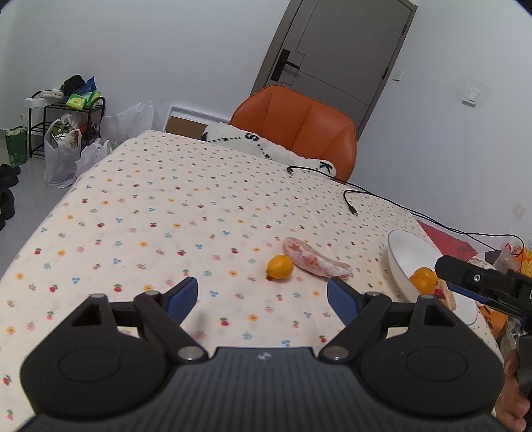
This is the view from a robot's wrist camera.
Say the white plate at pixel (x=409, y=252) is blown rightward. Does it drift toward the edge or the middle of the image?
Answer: The edge
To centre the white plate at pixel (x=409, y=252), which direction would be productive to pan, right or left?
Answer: Right
